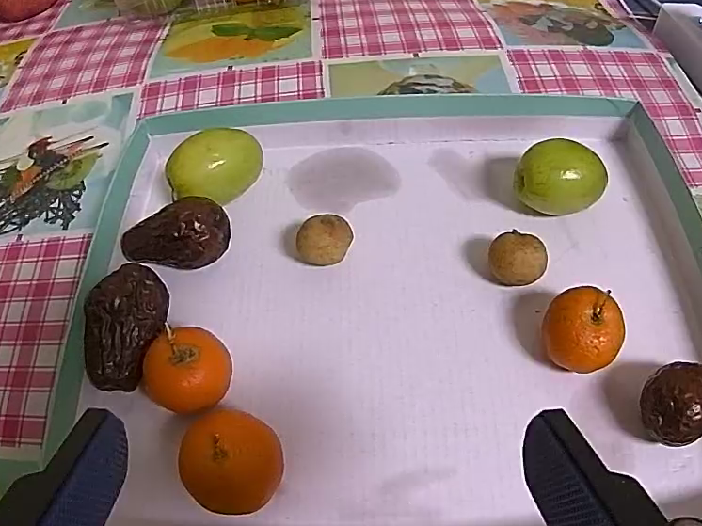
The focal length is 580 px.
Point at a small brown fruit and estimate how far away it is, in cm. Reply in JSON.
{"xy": [322, 240], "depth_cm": 26.3}
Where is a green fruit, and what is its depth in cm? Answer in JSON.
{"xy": [214, 165], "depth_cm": 28.2}
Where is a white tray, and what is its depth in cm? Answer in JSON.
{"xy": [419, 369], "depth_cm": 24.2}
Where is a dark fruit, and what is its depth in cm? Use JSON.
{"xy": [682, 402], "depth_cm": 18.9}
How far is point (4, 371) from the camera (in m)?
0.259
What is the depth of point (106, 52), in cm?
40.9
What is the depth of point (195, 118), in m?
0.316
